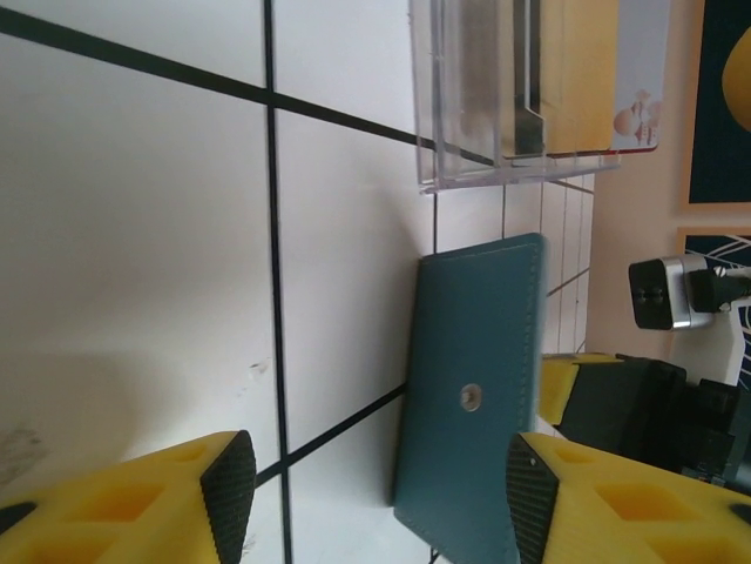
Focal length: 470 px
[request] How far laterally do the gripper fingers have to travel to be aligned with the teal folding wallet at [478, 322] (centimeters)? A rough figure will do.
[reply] 3 centimeters right
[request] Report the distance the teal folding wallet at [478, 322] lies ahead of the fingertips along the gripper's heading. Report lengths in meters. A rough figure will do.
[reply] approximately 0.07 meters
